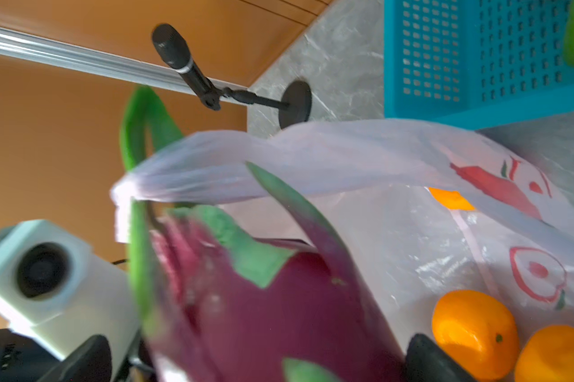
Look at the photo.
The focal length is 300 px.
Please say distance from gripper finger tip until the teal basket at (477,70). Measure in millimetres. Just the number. 399
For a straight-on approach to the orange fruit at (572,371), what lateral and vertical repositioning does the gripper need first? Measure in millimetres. 236 to the right; 133 down
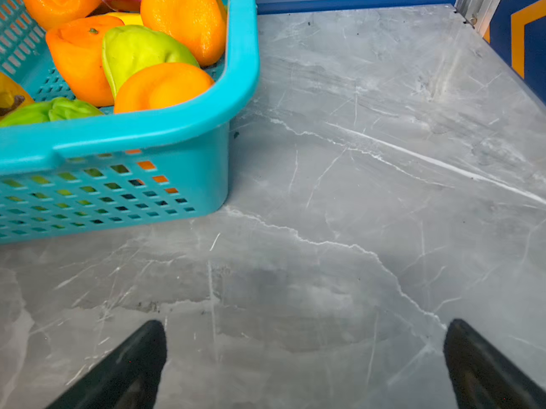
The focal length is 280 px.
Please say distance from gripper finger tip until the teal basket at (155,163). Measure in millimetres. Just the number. 88
